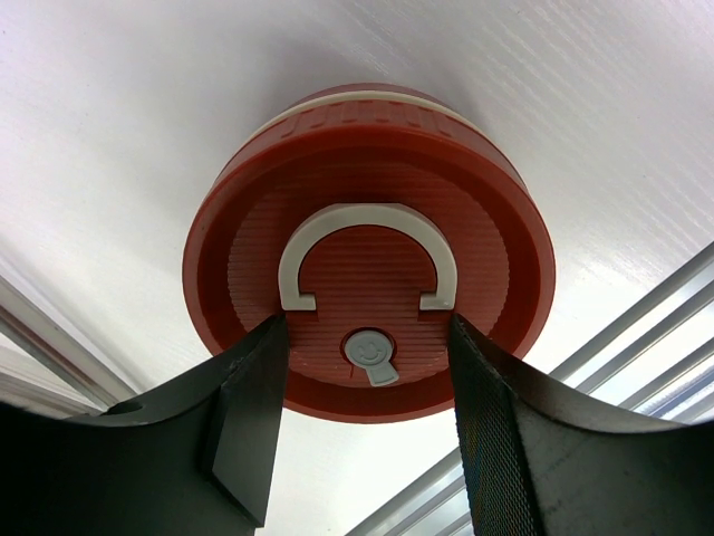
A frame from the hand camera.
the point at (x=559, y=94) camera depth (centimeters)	16.2
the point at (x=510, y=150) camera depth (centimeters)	17.3
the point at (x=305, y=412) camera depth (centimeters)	16.3
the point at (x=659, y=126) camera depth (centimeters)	16.8
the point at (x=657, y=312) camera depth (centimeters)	21.4
